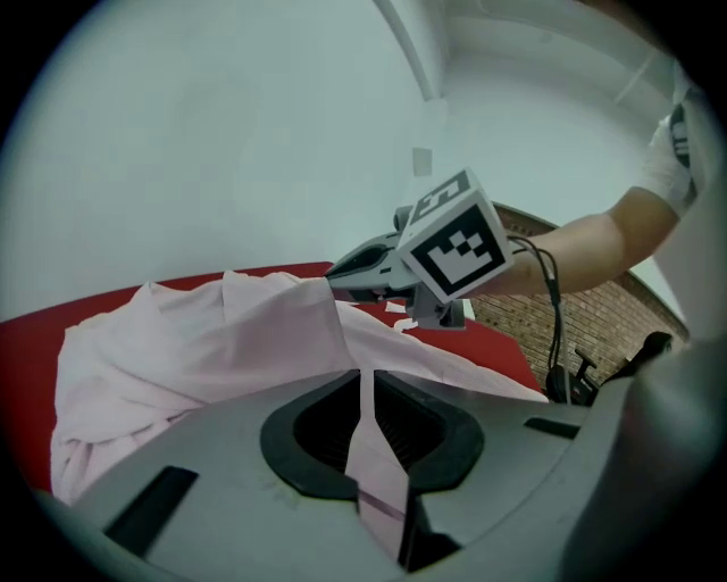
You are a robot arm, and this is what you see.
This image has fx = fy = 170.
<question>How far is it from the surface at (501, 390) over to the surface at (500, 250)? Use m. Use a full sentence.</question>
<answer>The actual distance between the surface at (501, 390) and the surface at (500, 250) is close to 0.271 m.</answer>
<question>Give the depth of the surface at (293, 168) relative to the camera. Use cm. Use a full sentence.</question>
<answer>The range from the camera to the surface at (293, 168) is 44.9 cm.</answer>
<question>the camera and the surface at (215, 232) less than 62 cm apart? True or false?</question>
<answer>true</answer>
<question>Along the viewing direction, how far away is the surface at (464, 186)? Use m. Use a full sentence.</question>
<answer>In this image, the depth of the surface at (464, 186) is roughly 0.092 m.</answer>
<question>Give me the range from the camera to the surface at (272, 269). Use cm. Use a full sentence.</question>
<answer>The range from the camera to the surface at (272, 269) is 48.8 cm.</answer>
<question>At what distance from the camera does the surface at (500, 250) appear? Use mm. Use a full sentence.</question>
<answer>The surface at (500, 250) appears at a camera distance of 95 mm.</answer>
